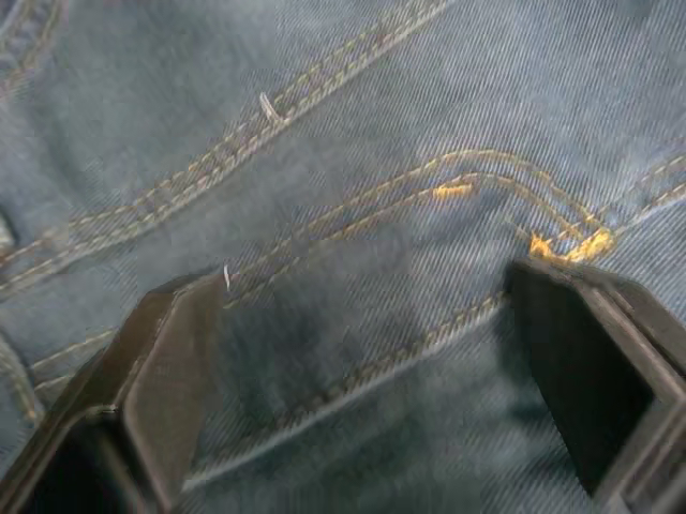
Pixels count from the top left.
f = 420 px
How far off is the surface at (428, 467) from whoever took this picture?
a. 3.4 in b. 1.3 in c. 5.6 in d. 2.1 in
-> a.
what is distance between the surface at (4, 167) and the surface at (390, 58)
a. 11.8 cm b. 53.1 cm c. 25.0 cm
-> a.
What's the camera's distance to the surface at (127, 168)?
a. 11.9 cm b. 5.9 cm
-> a.
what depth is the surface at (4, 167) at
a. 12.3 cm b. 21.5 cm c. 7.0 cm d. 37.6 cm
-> a.
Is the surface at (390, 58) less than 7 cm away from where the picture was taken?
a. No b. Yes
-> a.
